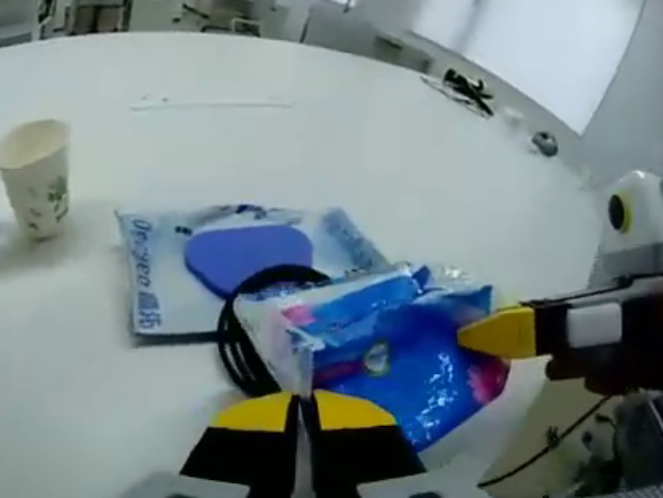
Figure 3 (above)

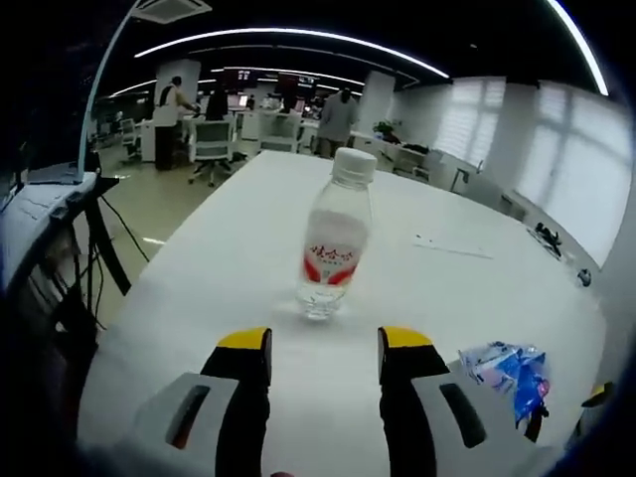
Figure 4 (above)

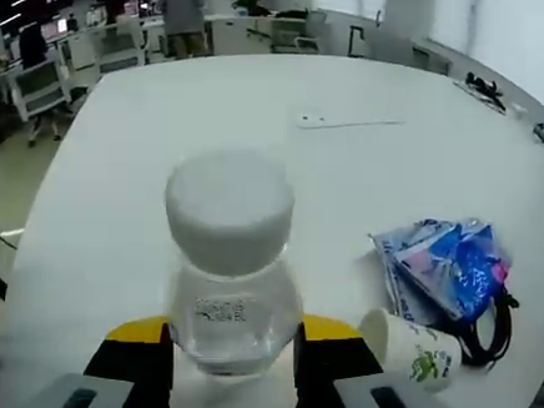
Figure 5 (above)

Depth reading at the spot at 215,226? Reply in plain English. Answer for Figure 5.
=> Close to 2.3 inches.
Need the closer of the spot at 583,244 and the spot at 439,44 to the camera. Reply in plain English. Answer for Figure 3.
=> It's the spot at 583,244.
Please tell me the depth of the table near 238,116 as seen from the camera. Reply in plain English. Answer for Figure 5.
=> About 19.1 inches.
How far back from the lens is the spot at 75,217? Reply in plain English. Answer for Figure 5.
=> The camera is 10.8 inches from the spot at 75,217.
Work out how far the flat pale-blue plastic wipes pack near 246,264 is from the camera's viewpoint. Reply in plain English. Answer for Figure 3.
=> 10.4 inches, roughly.
